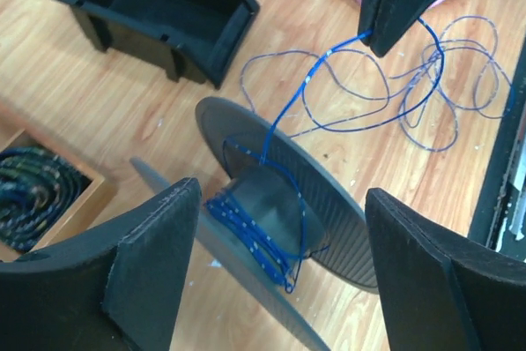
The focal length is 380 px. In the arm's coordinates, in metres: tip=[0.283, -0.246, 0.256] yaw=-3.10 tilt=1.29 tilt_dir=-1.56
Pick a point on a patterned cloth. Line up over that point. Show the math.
Patterned cloth: pixel (13, 192)
Where the gripper would land: (265, 236)
Error right in the image ≈ -0.202 m
Error up in the image ≈ 0.038 m
Image right, in the arm's axes = (cos(yaw), sin(yaw)) = (cos(-3.10), sin(-3.10)) = (-0.999, -0.042)
Image up, in the arm's axes = (-sin(yaw), cos(yaw)) = (0.042, -0.999)
Move = error right × image right + error up × image up = -0.202 × (-0.999, -0.042) + 0.038 × (0.042, -0.999) = (0.203, -0.029) m
New position = tip + move = (0.283, -0.246) + (0.203, -0.029) = (0.486, -0.275) m
Distance to move = √(0.203² + (-0.029)²) = 0.205 m
Lined up already (within 0.02 m)? 0.205 ≥ 0.02, so no
